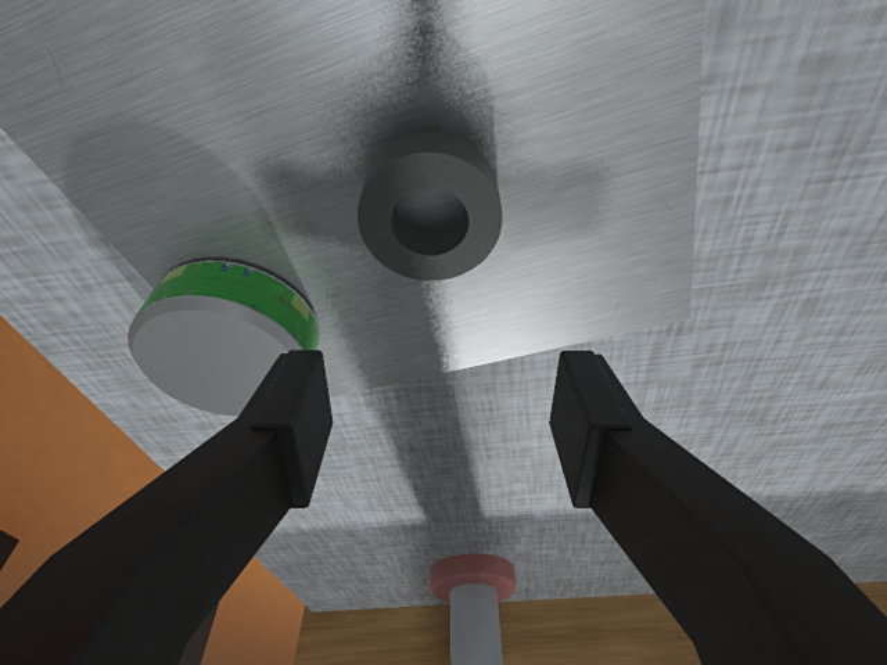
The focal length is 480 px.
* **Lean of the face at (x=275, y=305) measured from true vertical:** 0°
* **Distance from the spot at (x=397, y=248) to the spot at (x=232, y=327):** 8.3 centimeters
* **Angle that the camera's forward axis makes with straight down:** 44°
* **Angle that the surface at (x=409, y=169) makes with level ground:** 0°
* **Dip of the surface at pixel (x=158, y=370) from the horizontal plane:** 0°
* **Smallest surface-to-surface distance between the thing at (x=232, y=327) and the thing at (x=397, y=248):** 5.4 centimeters
